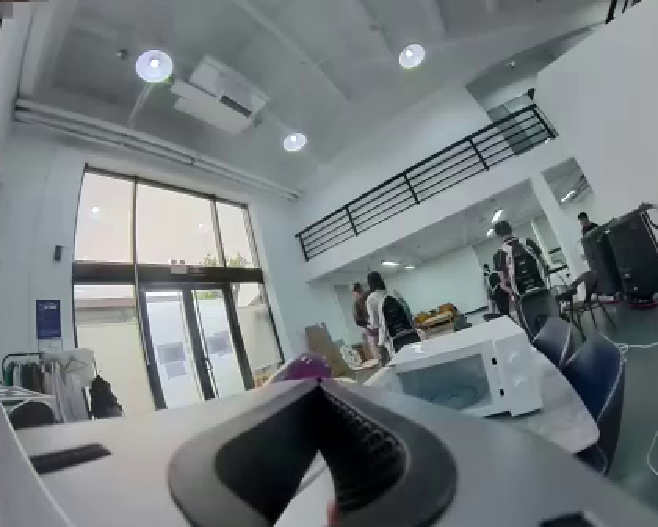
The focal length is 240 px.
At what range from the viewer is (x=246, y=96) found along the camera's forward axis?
3.51 meters

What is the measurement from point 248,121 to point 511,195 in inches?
217.66

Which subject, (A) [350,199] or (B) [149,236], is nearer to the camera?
(B) [149,236]

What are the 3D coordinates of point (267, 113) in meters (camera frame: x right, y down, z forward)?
(-1.394, -3.401, 4.784)

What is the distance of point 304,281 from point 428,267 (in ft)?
16.43

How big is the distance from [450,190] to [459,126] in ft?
4.82

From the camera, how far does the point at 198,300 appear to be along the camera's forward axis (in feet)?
12.70

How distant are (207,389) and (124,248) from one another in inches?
103.85

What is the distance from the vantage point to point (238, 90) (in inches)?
133.48

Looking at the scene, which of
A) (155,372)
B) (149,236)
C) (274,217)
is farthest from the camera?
(274,217)

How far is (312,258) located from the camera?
20.301ft

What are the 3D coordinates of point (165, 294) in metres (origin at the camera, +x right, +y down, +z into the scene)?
(-2.689, 0.496, 3.420)

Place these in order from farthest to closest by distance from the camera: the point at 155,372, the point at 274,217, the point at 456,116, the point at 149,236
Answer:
the point at 274,217 > the point at 456,116 > the point at 149,236 > the point at 155,372

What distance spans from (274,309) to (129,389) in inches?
123.29

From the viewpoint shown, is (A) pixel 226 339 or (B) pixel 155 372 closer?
(B) pixel 155 372

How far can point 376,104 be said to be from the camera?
505.2 cm

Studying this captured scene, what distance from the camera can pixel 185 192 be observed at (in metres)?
4.39

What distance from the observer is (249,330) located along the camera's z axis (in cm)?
450.3

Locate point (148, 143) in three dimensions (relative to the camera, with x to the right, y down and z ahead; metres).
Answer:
(-3.245, -2.174, 3.387)

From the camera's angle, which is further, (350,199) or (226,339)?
(350,199)

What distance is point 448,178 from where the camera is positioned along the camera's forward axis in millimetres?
4362

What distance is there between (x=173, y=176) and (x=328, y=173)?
374.2cm

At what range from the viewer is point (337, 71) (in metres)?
4.27
